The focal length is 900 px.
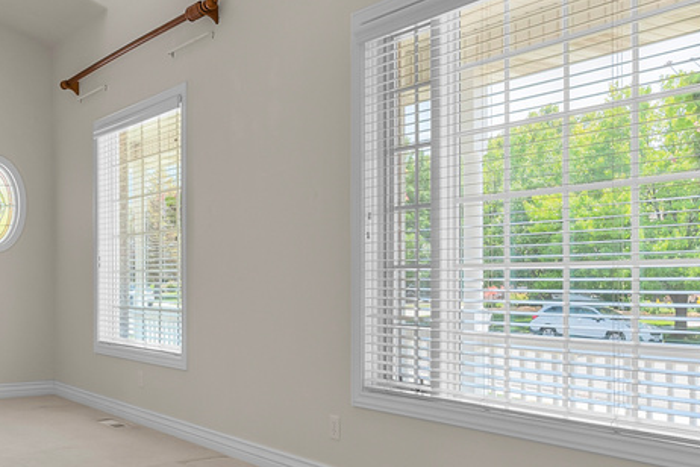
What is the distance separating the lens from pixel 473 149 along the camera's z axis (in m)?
3.78

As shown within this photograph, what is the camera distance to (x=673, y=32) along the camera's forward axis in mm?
3107

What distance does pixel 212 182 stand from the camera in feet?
17.4

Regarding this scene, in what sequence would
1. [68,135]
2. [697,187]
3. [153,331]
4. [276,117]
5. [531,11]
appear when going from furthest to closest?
[68,135] > [153,331] > [276,117] > [531,11] > [697,187]

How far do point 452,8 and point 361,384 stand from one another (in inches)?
66.5

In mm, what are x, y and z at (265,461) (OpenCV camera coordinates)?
(-459, 1234, 4801)

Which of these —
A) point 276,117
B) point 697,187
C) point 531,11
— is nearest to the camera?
point 697,187

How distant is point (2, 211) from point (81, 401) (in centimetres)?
179

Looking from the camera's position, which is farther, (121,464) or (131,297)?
(131,297)

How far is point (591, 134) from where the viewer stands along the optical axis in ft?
10.9

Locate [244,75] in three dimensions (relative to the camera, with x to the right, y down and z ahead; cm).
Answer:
(-60, -88, 502)

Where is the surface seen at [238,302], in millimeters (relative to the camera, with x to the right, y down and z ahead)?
(-639, 393, 5068)

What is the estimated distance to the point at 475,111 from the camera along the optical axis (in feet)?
12.4

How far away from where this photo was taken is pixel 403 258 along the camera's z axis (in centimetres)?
406

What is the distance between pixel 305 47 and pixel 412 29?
29.4 inches

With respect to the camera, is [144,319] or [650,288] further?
[144,319]

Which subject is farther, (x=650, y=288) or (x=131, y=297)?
(x=131, y=297)

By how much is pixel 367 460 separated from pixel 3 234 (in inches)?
178

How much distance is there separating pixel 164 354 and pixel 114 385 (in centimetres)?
91

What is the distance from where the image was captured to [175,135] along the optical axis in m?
5.84

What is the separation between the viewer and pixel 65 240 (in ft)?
24.1

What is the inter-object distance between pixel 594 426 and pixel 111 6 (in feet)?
15.5

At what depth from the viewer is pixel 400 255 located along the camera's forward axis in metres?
4.08
